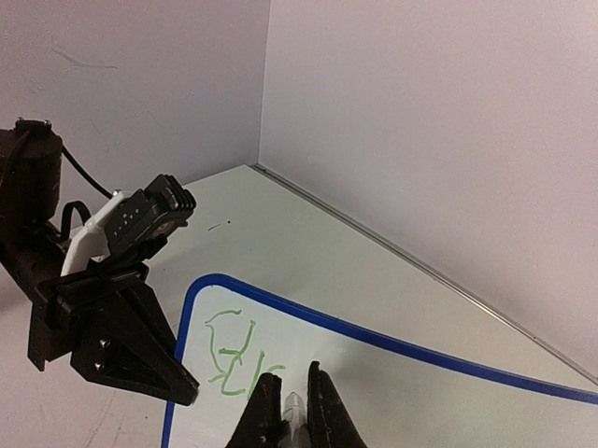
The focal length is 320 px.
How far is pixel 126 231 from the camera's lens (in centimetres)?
16.1

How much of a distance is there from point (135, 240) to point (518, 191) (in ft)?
1.484

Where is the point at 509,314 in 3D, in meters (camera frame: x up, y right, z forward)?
(-0.146, 0.355, 0.430)

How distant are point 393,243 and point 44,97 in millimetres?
631

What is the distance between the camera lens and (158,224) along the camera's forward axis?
0.165 metres

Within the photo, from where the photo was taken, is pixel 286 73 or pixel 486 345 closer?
pixel 486 345

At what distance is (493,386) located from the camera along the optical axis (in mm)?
129

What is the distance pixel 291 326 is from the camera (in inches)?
6.26

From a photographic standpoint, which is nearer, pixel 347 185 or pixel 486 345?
pixel 486 345

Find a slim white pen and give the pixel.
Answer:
[296,404]

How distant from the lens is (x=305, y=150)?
636 mm

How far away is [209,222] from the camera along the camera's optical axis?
53.6cm

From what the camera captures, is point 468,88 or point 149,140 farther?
point 149,140

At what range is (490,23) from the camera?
304 millimetres

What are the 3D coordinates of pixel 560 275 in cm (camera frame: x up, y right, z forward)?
(-7.4, 38.9, 35.2)

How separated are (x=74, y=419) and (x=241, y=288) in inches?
10.63

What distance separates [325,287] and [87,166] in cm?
43.8

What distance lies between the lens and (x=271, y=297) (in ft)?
0.533
